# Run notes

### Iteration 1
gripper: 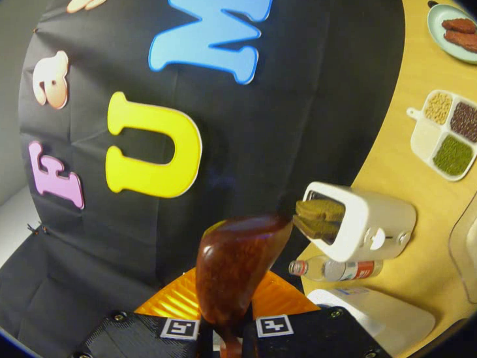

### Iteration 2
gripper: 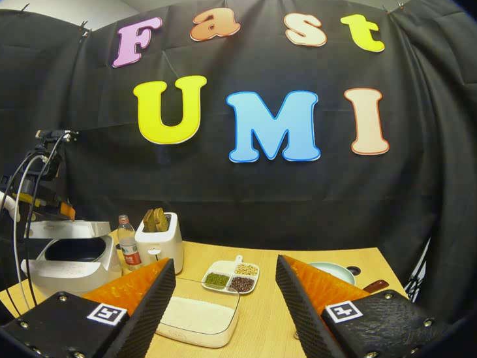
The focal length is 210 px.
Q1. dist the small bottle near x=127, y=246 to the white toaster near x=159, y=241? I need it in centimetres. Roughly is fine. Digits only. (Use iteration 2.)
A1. 13

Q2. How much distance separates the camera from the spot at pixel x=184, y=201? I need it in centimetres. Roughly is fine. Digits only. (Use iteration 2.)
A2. 83

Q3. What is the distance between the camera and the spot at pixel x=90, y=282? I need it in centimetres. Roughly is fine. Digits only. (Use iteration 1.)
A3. 70

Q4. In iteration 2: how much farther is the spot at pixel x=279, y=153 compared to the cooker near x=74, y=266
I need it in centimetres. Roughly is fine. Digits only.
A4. 44

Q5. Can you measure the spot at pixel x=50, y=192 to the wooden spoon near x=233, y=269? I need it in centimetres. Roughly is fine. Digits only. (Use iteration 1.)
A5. 98

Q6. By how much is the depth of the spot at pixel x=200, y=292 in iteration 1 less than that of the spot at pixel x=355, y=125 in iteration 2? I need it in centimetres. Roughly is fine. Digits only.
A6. 63

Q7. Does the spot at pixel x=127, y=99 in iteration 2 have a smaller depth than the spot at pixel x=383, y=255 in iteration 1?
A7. No

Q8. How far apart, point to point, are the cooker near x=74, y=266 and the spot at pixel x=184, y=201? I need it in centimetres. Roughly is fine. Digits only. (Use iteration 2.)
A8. 54

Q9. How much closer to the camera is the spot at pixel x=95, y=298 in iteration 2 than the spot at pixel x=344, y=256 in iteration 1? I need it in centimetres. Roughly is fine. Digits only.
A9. 21

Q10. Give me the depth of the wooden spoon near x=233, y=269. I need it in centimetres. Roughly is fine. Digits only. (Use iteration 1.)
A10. 6

